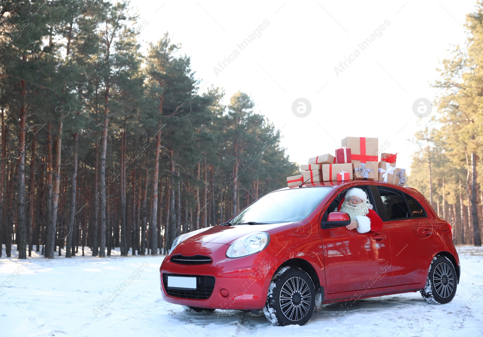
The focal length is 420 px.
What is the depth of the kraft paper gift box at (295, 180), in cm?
707.4
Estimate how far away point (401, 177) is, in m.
6.79
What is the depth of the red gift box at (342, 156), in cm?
645.3
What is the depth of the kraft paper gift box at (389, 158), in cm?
706.2
